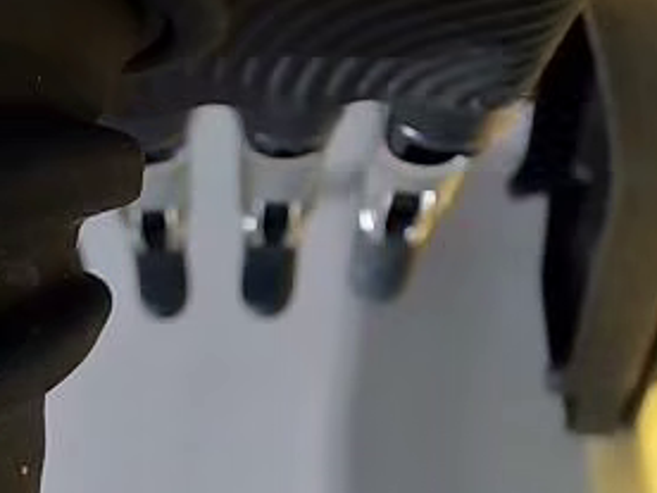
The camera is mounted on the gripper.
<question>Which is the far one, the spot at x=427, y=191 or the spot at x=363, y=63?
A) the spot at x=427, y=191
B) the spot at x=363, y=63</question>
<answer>A</answer>
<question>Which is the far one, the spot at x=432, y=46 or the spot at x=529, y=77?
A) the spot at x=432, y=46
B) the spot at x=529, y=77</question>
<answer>B</answer>
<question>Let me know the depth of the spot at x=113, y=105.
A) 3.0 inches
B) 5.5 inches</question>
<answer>A</answer>
